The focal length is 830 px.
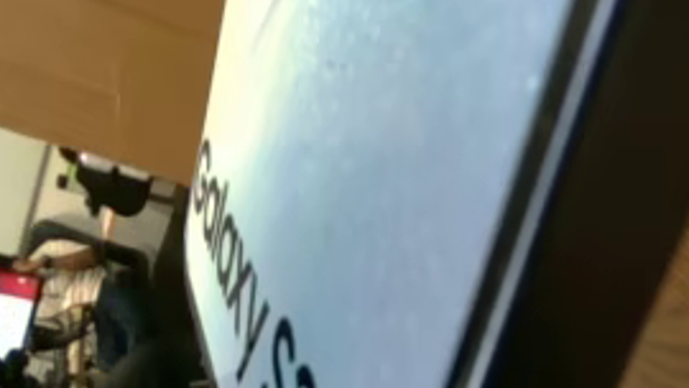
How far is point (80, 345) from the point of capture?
3009 mm

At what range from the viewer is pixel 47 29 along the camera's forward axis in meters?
0.772

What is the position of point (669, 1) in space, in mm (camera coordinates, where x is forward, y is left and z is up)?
(44, -17, 10)

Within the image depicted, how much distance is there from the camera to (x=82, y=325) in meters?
3.222

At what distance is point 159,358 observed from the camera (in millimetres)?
1990

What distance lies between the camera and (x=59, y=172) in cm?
380.5

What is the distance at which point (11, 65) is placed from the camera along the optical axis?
2.533 ft

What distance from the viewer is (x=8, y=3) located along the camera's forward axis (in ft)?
2.478

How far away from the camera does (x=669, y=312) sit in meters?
0.397

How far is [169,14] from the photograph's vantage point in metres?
0.797
